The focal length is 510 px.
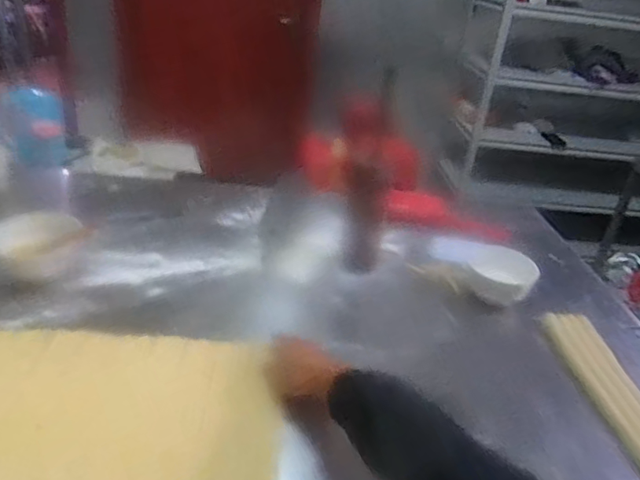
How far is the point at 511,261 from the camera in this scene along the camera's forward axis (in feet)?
3.355

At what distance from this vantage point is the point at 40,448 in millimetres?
628

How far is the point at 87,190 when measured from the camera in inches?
51.11

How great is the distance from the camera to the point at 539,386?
78.2cm

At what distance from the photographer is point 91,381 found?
720mm

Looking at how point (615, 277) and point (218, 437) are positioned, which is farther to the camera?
point (615, 277)

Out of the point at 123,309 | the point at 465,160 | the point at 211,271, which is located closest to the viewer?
the point at 123,309

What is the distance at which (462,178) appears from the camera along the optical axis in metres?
2.793

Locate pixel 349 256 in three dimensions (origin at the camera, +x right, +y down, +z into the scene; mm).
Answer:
(61, 33, 1017)

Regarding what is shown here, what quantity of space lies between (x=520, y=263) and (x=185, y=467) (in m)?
0.718

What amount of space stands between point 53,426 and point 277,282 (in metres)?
0.486

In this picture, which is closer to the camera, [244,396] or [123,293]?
[244,396]

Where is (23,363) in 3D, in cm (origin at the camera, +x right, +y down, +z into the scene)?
(-42.0, 17.5, 73.7)

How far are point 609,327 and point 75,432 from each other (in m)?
0.919

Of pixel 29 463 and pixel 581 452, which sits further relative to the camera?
pixel 581 452

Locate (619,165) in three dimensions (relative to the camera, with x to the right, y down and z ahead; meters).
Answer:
(1.489, -0.371, 2.467)

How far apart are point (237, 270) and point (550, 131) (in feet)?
6.918

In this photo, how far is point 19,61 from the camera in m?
1.776

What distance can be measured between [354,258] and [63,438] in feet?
1.886

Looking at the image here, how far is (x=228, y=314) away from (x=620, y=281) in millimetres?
1761

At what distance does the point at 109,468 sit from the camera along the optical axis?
623mm

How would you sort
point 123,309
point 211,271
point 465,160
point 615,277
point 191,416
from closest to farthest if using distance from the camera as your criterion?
1. point 191,416
2. point 123,309
3. point 211,271
4. point 615,277
5. point 465,160

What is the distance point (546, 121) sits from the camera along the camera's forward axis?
2516 mm
